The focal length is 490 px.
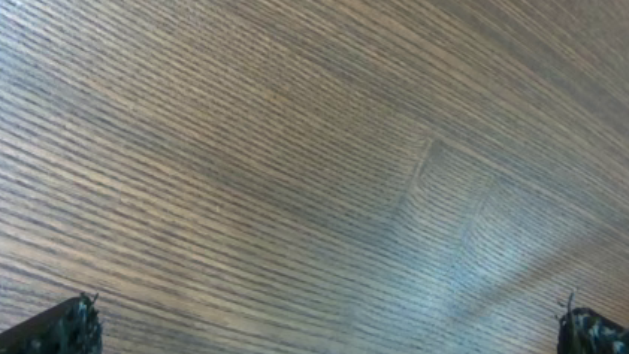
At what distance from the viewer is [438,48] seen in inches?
7.39

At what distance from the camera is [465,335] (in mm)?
211

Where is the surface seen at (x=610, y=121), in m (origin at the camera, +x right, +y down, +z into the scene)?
(0.145, -0.027, 0.228)

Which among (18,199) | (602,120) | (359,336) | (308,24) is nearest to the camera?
(18,199)

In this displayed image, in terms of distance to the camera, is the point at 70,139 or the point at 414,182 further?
the point at 414,182

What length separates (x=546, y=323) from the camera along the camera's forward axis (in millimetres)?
229

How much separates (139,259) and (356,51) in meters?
0.10

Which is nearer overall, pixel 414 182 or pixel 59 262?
pixel 59 262

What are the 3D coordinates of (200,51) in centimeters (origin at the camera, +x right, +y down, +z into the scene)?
(-3.6, -4.0, 15.6)

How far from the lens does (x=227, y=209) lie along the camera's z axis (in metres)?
0.17

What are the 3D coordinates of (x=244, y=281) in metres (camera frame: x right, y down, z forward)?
(-0.024, 0.036, 0.172)

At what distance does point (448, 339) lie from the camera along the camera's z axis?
0.682ft

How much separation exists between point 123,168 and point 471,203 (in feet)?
0.45

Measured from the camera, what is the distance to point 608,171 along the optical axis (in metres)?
0.23

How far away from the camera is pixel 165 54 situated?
6.01 inches

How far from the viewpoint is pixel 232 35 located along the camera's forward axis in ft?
0.52

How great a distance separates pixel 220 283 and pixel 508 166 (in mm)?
130

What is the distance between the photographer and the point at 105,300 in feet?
0.51

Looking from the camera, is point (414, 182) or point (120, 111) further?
point (414, 182)

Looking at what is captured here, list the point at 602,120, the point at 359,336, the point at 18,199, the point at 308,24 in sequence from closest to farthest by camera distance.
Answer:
the point at 18,199, the point at 308,24, the point at 359,336, the point at 602,120

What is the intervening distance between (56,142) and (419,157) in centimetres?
12.6

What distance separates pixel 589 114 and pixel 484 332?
0.11 meters
